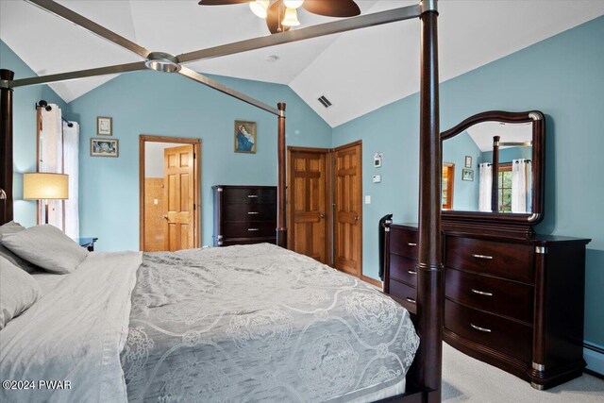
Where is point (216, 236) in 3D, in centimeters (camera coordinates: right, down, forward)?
(-117, 48, 452)

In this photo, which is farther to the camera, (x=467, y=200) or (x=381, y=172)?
(x=381, y=172)

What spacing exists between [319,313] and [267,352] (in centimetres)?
24

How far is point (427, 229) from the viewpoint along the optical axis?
135 cm

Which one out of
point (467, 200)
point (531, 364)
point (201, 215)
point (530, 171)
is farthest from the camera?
point (201, 215)

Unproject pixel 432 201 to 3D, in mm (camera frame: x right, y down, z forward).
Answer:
(533, 0, 1344)

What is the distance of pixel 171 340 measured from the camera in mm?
1063

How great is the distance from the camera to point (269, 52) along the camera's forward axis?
166 inches

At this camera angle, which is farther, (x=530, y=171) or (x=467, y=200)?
(x=467, y=200)

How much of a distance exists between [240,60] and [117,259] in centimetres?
327

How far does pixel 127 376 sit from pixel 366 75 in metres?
4.00

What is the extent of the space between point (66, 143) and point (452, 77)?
4505 millimetres

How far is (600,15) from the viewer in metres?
2.24

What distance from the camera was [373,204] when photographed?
468 centimetres

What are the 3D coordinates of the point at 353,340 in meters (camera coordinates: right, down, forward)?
(0.20, 0.54, 1.28)

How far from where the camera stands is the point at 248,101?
8.58 ft

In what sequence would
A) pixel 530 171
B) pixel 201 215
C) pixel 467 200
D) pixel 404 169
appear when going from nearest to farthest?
pixel 530 171, pixel 467 200, pixel 404 169, pixel 201 215

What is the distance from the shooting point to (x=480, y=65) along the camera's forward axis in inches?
122

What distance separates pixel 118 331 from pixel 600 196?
293 cm

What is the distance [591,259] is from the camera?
2.31 m

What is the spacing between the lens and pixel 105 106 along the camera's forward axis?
4473mm

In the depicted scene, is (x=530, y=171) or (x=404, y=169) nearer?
(x=530, y=171)

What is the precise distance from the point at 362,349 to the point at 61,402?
0.97m
